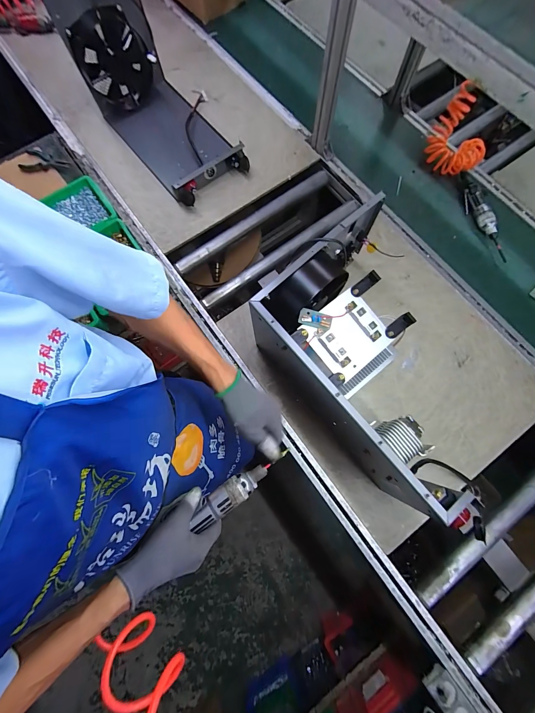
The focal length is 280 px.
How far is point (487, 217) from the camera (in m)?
0.811
